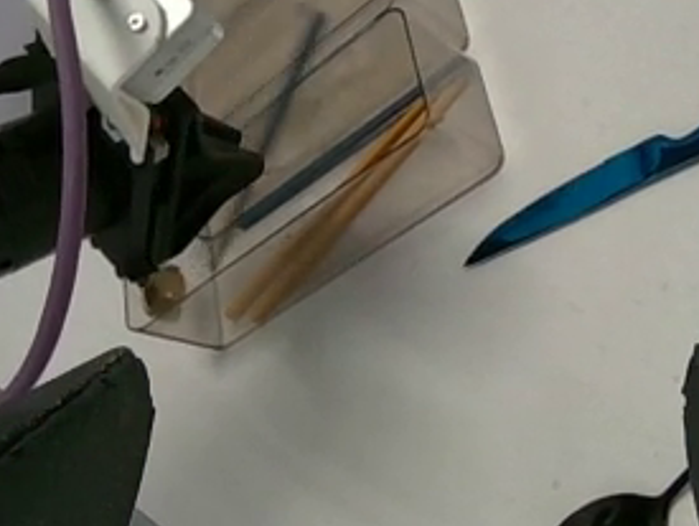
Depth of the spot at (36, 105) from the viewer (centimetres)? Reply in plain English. The spot at (36, 105) sits 41.9 cm from the camera.
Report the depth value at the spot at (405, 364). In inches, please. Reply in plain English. The spot at (405, 364) has a depth from the camera of 20.0 in.
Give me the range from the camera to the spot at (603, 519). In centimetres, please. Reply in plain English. Along the camera's viewing axis, the spot at (603, 519) is 38.9 cm out.
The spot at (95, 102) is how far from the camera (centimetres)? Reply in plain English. The camera sees the spot at (95, 102) at a depth of 38.4 cm.
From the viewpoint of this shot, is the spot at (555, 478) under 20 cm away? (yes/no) no
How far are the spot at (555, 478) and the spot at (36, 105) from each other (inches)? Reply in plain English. Between the spot at (555, 478) and the spot at (36, 105), the distance is 10.5 in.
